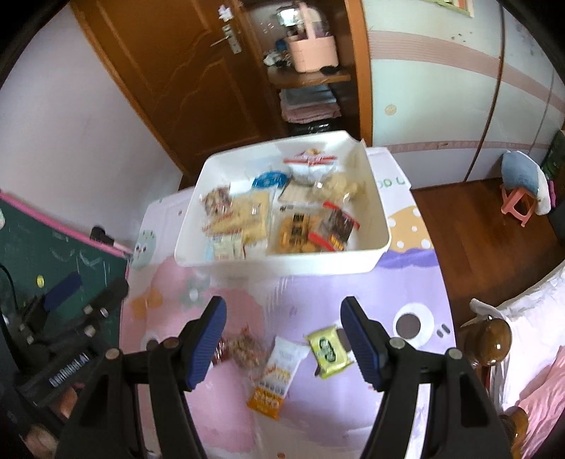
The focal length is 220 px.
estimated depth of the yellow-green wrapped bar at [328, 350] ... 26 cm
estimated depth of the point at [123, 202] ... 96 cm
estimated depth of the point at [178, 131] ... 125 cm
